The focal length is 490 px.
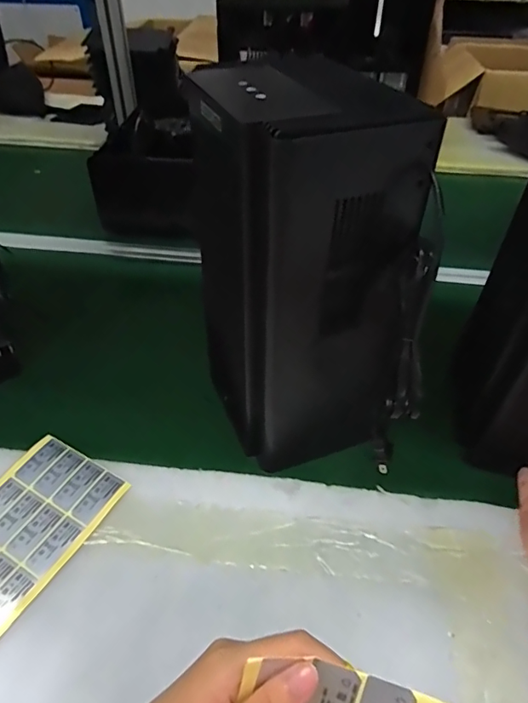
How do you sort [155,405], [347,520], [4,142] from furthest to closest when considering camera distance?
1. [4,142]
2. [155,405]
3. [347,520]

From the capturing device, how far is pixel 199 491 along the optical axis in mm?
494

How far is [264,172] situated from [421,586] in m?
0.37

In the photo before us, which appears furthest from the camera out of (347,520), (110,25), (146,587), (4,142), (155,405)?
(4,142)

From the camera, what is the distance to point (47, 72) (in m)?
1.59

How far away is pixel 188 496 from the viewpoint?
49.0cm

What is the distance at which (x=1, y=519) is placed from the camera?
0.47 m

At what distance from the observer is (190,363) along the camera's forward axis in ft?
2.93

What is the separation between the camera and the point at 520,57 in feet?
5.07

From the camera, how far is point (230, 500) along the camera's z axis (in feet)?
1.60

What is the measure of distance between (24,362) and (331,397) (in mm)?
409

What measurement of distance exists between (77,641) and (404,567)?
28.6 centimetres

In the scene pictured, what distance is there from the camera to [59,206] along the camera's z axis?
110.2 centimetres

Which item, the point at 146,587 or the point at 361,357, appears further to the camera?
the point at 361,357

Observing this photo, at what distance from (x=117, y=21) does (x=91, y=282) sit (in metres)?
0.63

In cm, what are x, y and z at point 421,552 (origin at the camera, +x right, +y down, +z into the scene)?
(14.5, 18.6, 45.3)

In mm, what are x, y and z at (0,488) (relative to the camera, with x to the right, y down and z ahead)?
(-264, 138, 492)

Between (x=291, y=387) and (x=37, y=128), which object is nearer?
(x=291, y=387)

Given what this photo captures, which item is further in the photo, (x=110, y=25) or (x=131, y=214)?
(x=110, y=25)

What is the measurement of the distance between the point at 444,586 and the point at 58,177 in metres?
1.10

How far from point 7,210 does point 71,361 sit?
526mm

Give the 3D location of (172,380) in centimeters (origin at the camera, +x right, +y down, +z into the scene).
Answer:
(-16.3, 5.1, 87.2)

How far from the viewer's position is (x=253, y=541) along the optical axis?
1.520ft
